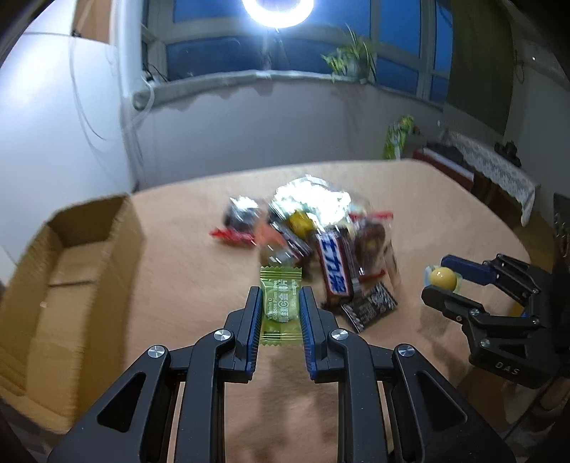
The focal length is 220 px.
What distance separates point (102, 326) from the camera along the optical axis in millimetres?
112

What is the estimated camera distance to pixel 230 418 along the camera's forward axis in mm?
111

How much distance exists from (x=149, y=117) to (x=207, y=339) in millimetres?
764

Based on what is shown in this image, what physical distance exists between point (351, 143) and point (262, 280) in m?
0.93

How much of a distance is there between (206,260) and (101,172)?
446 millimetres

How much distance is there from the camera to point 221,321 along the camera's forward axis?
173 millimetres

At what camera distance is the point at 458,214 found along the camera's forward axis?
1.022 feet

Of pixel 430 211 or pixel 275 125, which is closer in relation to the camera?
pixel 430 211

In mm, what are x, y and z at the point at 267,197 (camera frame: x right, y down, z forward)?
(-21, -59, 320)

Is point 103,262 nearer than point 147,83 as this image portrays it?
Yes

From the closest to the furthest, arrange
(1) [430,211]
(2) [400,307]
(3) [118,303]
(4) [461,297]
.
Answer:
1. (4) [461,297]
2. (3) [118,303]
3. (2) [400,307]
4. (1) [430,211]

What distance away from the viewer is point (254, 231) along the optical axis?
0.24m

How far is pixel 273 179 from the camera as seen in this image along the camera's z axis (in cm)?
36.5

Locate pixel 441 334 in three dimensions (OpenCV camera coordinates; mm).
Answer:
(155, 94, 154)

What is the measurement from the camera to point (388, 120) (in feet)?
2.78

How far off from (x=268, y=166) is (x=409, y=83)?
1878mm

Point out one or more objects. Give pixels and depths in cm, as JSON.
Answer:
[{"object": "green candy packet", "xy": [279, 306], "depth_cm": 11.7}, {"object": "tan table", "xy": [199, 285], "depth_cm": 20.0}, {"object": "black wrapper", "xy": [370, 306], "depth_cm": 17.6}, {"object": "blue-lettered chocolate bar", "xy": [335, 266], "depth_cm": 18.3}]

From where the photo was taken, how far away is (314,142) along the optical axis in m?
0.82
